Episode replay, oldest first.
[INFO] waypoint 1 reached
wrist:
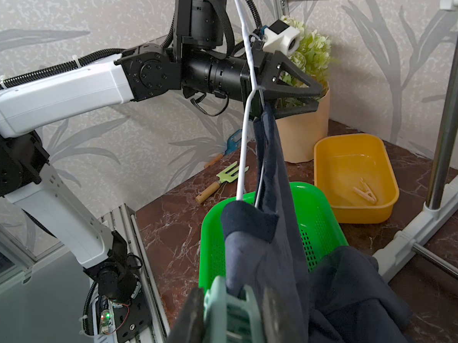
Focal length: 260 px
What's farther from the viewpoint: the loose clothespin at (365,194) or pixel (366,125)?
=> pixel (366,125)
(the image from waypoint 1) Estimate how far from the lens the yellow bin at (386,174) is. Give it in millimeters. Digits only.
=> 601
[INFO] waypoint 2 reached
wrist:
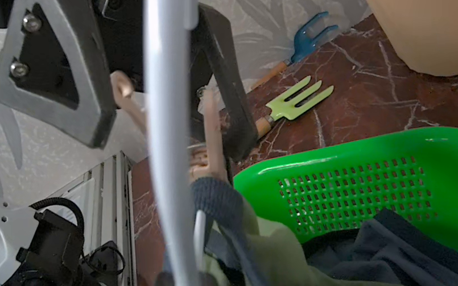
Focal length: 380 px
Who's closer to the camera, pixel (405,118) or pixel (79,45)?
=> pixel (79,45)
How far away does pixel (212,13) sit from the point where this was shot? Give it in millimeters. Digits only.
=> 204
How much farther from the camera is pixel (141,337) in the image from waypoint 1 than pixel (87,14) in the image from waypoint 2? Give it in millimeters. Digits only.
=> 404
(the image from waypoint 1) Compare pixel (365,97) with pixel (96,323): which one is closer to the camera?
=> pixel (96,323)
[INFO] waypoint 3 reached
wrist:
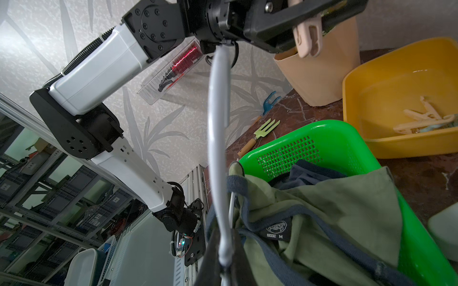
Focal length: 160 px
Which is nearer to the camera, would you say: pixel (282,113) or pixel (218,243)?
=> pixel (218,243)
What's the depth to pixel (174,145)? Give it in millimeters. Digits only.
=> 737
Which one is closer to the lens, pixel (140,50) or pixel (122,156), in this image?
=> pixel (140,50)
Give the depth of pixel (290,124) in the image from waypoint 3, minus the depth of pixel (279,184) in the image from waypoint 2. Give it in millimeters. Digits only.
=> 110
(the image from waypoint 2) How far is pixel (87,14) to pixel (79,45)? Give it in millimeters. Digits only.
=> 15
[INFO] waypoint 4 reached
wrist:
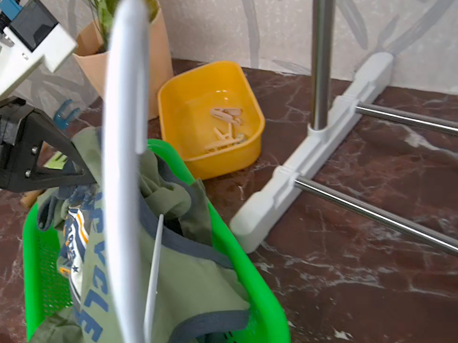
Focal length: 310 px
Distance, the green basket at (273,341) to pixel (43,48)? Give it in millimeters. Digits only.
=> 301
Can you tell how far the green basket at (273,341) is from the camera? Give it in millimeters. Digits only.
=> 296
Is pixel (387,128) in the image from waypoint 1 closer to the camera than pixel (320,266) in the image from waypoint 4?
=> No.
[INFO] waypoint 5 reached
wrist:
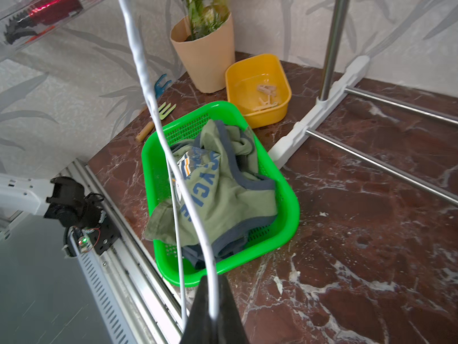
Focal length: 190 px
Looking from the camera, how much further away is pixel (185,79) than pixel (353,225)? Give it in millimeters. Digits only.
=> 393
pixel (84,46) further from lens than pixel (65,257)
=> Yes.
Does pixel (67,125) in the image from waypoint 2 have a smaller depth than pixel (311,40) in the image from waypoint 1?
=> Yes.
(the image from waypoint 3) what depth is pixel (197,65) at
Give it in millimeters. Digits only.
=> 630
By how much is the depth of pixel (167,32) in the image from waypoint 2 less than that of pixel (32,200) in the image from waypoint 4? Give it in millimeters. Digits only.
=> 519
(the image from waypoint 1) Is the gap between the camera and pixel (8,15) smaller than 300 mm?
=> No.
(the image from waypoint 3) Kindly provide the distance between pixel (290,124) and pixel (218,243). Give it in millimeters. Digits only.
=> 516
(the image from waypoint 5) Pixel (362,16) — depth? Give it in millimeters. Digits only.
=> 511
